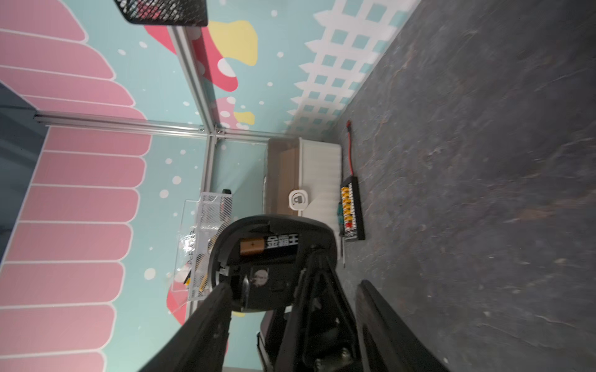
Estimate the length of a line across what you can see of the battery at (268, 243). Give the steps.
True size ≈ 4.1 cm
Edges: (239, 247), (299, 240)
Size in the image = √((299 − 239)² + (247 − 240)²) = 60 px
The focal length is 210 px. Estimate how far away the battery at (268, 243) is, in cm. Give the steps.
Depth = focal length × true size / size in the image = 210 × 4.1 / 60 = 14.3 cm
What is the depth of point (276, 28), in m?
0.441
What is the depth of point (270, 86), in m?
0.592
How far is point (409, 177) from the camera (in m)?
0.347
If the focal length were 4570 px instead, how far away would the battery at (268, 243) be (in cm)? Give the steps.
Depth = focal length × true size / size in the image = 4570 × 4.1 / 60 = 312.3 cm
